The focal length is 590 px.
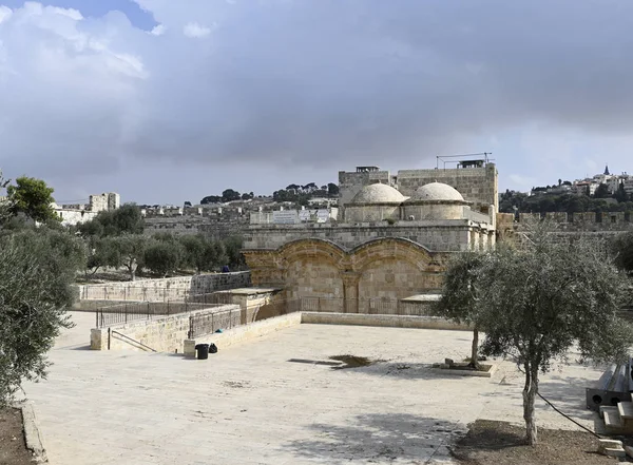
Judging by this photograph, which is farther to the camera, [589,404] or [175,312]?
[175,312]

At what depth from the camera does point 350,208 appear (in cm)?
2688

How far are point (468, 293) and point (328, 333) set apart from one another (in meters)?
6.56

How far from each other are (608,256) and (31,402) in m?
9.00

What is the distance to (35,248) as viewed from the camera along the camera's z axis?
1853 centimetres

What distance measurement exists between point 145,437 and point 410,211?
1842cm

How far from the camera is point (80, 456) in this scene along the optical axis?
7164mm

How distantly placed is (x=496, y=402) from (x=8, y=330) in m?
7.52

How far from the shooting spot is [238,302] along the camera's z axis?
2206cm

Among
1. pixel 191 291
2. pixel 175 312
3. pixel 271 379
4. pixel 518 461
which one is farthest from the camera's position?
pixel 191 291

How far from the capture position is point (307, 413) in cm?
918

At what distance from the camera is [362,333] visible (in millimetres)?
17734

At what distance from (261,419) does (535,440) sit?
388cm

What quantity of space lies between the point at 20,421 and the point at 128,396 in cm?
204

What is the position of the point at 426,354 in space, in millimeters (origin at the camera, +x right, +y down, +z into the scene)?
(2712, 3010, 14430)

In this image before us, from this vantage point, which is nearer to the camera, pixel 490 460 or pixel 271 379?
pixel 490 460

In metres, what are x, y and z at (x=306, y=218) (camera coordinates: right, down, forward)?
(-0.46, -0.63, 27.02)

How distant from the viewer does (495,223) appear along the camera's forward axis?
29047mm

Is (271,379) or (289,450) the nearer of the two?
(289,450)

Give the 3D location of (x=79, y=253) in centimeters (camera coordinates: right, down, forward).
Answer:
(-990, 88, 2453)

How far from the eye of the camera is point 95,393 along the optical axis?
401 inches

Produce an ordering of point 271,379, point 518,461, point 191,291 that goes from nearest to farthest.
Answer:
point 518,461 → point 271,379 → point 191,291

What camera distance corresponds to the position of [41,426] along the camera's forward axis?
8.34 m
